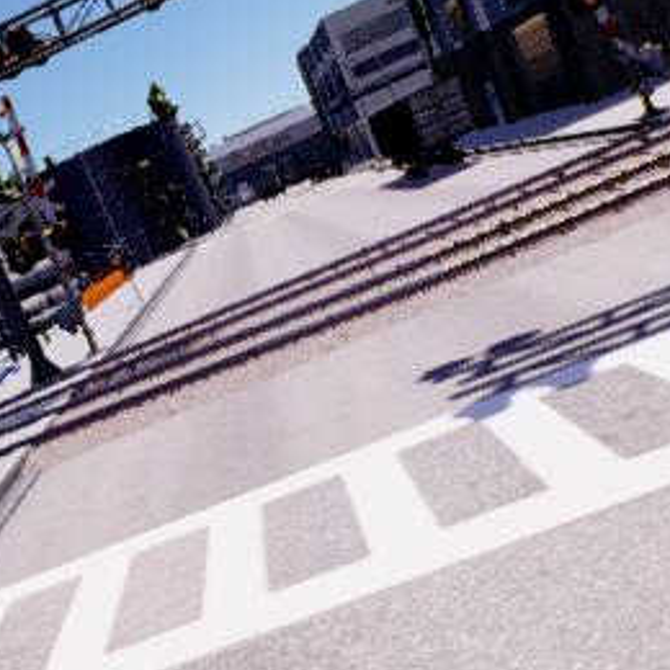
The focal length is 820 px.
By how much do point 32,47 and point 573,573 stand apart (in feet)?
61.5

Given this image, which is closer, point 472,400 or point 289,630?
point 289,630

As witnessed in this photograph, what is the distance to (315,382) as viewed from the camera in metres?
11.8

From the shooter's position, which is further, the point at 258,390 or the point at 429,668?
the point at 258,390

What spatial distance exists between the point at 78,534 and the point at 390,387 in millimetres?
4119

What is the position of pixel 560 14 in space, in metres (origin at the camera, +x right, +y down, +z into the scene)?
(8.57, -12.78, 35.76)

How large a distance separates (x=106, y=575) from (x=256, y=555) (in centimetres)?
176

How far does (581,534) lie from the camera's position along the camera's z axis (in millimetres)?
5659

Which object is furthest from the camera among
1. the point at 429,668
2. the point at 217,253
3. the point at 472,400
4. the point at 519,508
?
the point at 217,253

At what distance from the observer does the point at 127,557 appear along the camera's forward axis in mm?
7996

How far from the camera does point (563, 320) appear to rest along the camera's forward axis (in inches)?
404

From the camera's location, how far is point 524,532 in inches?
233

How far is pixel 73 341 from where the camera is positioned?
29796mm

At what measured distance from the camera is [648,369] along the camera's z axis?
7.92 meters

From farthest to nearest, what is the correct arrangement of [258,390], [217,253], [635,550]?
[217,253]
[258,390]
[635,550]

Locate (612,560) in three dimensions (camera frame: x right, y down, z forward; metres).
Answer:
(1.59, 1.36, 5.27)

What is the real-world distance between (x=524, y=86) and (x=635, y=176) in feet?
95.2

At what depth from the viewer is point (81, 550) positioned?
8.69 metres

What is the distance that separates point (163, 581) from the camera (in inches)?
282

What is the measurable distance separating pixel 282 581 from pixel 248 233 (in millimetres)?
50656

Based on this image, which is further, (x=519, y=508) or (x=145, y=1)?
(x=145, y=1)

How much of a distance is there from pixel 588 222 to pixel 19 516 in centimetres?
1014

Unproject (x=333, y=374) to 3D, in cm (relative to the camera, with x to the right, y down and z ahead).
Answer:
(-12, 59, 1182)
